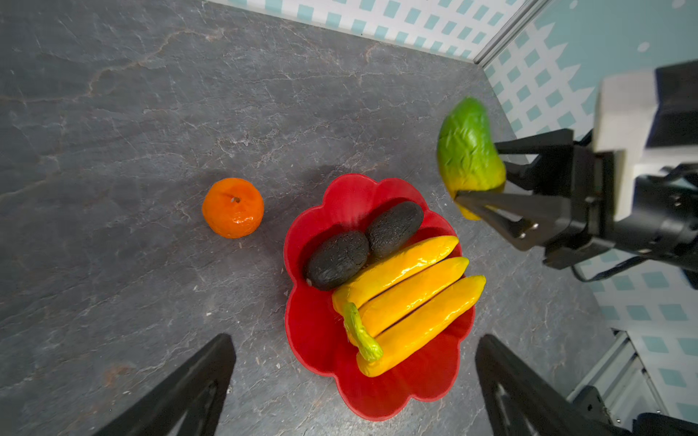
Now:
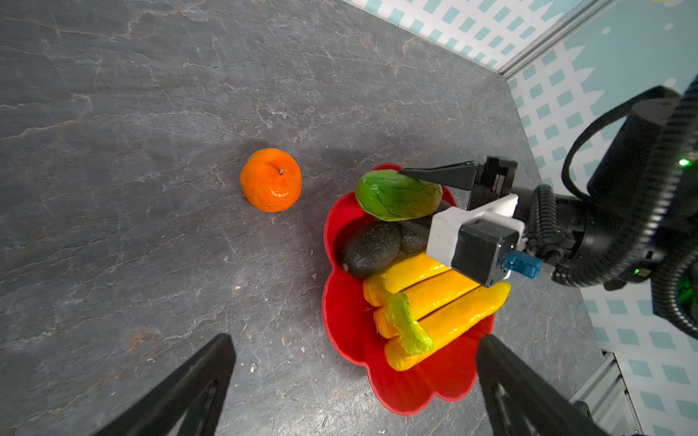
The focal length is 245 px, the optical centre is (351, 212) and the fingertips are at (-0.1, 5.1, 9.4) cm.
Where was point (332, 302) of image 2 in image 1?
[296, 318]
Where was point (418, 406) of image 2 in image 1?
[393, 410]
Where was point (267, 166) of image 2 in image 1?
[223, 196]
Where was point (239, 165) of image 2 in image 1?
[203, 198]
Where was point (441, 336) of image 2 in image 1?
[417, 337]
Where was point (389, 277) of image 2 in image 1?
[358, 286]
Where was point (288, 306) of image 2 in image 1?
[261, 325]
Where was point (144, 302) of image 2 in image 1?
[118, 339]
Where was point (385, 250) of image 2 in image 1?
[349, 260]
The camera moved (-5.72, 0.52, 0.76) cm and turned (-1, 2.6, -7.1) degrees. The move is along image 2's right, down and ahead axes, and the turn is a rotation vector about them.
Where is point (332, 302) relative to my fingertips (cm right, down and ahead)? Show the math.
In image 1: (296, 318)
Lens distortion: small
With the camera's turn undone = (296, 318) rotated by (1, -2.6, 7.1) degrees = (272, 306)
Disparity in x = 272 - 332 = -60 px
Pixels from centre = 272 - 351 = -79 px
Depth = (focal length * move right - pixels from centre * move ahead) / disparity = (245 * (-5.72) - (-79) * 0.76) / (-60) = (-1401.4 - (-60.04)) / (-60) = -1341.36 / (-60) = 22.4 cm
Right of the camera ≈ -1.8 cm
Down from the camera ≈ 7.7 cm
From the fingertips = (right, down, depth) - fingertips = (-1.8, 7.7, 22.4) - (-0.1, 5.1, 9.4) = (-1.7, 2.6, 13.0) cm
If I closed now, would that point be between the fingertips? no
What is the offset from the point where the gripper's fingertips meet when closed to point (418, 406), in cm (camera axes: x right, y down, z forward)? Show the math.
In image 1: (393, 410)
Lens distortion: small
With the camera's turn undone = (393, 410) rotated by (1, -2.6, 7.1) degrees = (357, 405)
Disparity in x = 357 - 418 = -61 px
Pixels from centre = 357 - 351 = 6 px
Depth = (focal length * move right - pixels from centre * move ahead) / disparity = (245 * (-5.72) - 6 * 0.76) / (-61) = (-1401.4 - 4.56) / (-61) = -1405.96 / (-61) = 23.0 cm
Right of the camera ≈ 6.3 cm
Down from the camera ≈ 17.2 cm
From the fingertips = (right, down, depth) - fingertips = (6.3, 17.2, 23.0) - (-0.1, 5.1, 9.4) = (6.4, 12.1, 13.6) cm
If I closed now, would that point be between the fingertips? no
